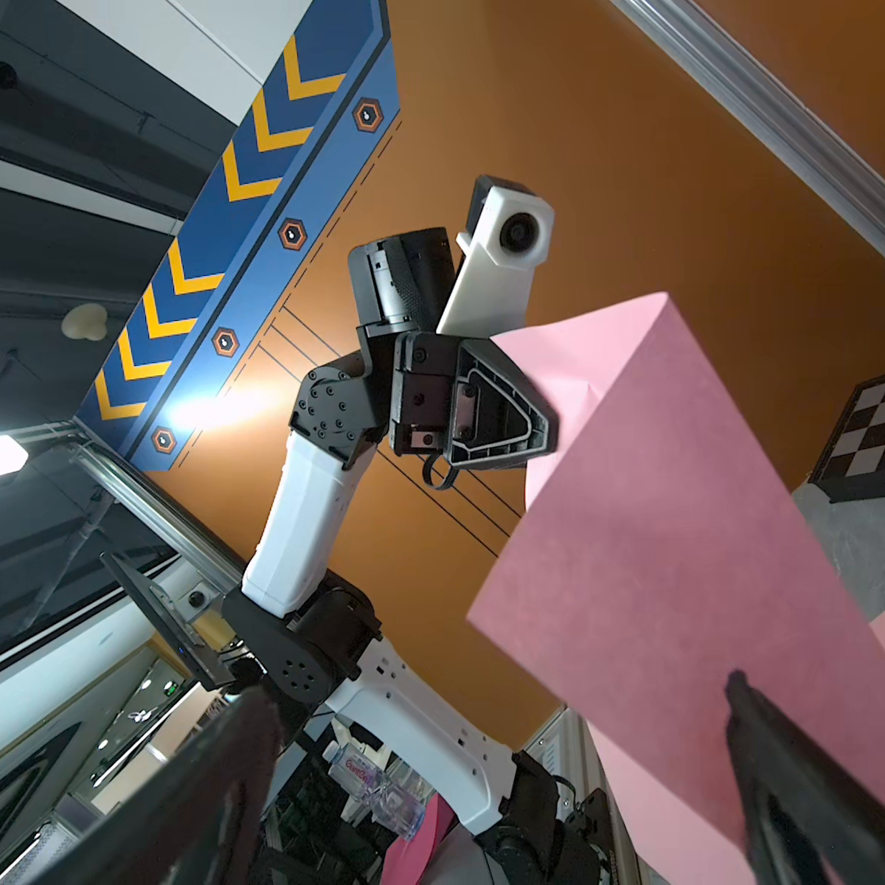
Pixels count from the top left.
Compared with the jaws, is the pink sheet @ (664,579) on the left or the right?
Right
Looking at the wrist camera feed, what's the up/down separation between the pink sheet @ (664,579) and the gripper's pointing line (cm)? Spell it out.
Two centimetres up
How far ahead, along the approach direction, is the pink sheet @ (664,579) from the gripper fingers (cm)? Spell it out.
One centimetre
